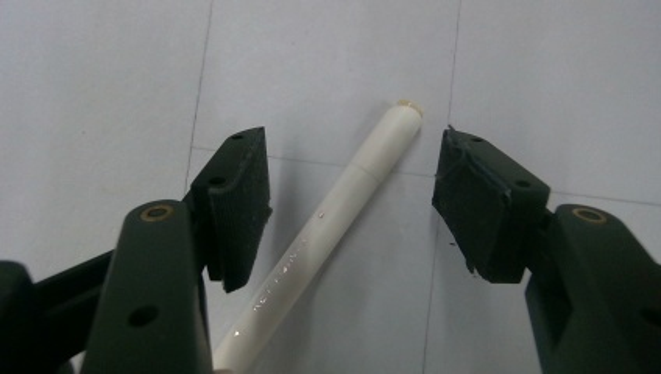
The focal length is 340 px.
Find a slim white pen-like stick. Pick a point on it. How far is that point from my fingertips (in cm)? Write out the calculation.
Where the fingertips would meet: pixel (345, 172), depth ≈ 10.8 cm
Slim white pen-like stick: pixel (368, 169), depth ≈ 12.1 cm
Forward = object depth - fingertip depth = 12.1 - 10.8 = 1.3 cm
Right of the fingertips ≈ 0.9 cm
Down from the fingertips ≈ -0.2 cm
Distance = √(forward² + right² + down²) = √(1.3² + 0.9² + (-0.2)²) = 1.6 cm
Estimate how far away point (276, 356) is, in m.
0.121
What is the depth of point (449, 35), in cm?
12.7
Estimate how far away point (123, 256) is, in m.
0.063
